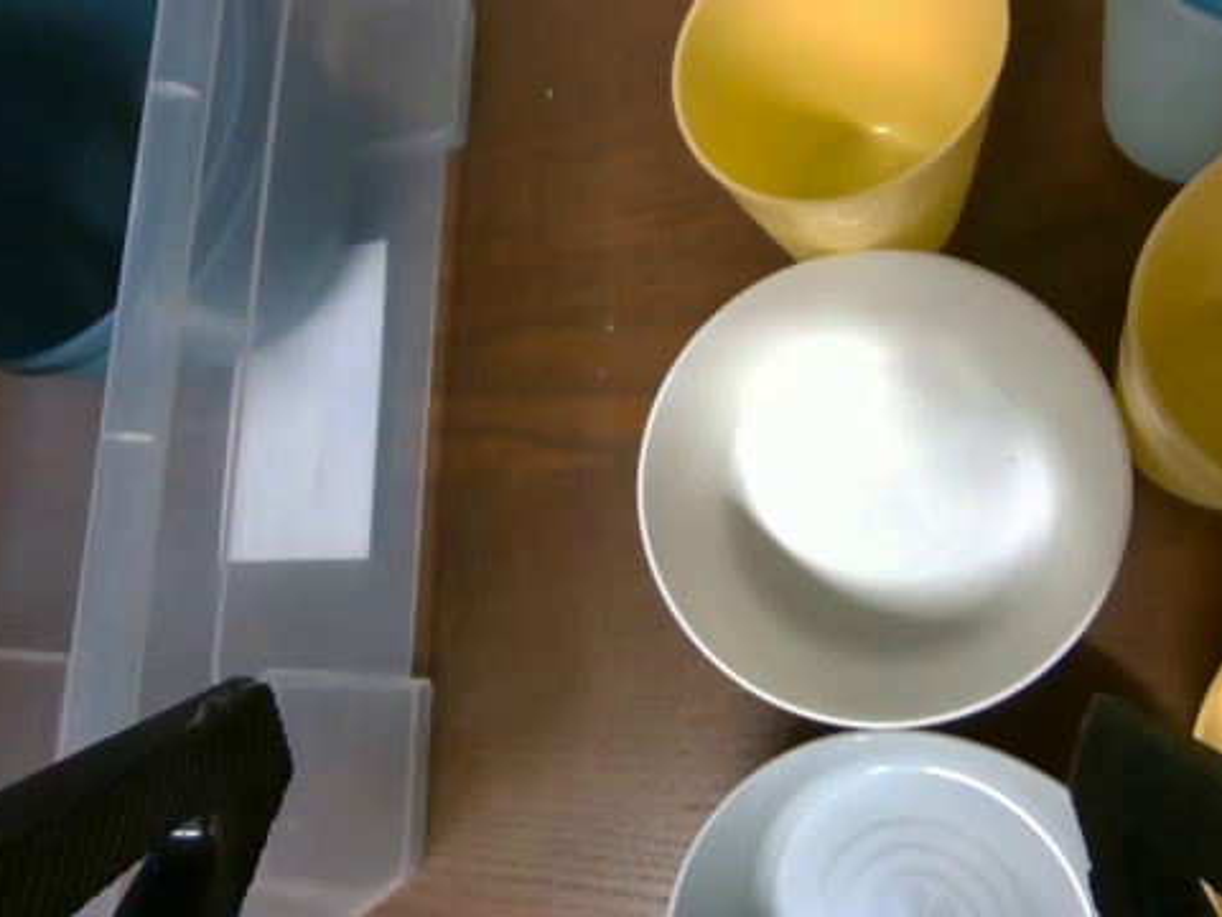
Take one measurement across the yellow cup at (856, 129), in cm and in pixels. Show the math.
Real span: about 6.7 cm
Opposite edges: (683, 129), (983, 129)
Span in pixels = 983 - 683 = 300 px
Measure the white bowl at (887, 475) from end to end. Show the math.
Real span: about 11.8 cm
Opposite edges: (640, 490), (1129, 490)
Span in pixels = 1129 - 640 = 489 px
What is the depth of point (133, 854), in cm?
7.1
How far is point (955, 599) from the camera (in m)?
0.233
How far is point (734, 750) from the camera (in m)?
0.251
